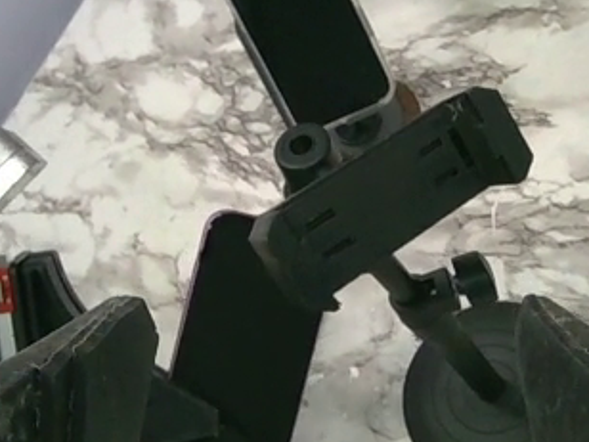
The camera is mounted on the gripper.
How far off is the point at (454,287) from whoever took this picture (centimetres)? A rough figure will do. Estimated at 31 centimetres.
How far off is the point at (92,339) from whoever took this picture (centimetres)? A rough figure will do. Estimated at 12 centimetres.
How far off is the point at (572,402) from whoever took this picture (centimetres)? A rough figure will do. Estimated at 11 centimetres.
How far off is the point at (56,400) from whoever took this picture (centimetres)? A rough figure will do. Estimated at 11 centimetres.
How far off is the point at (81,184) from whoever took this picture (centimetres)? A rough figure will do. Estimated at 69 centimetres.
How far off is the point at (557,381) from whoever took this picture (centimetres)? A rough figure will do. Estimated at 12 centimetres.
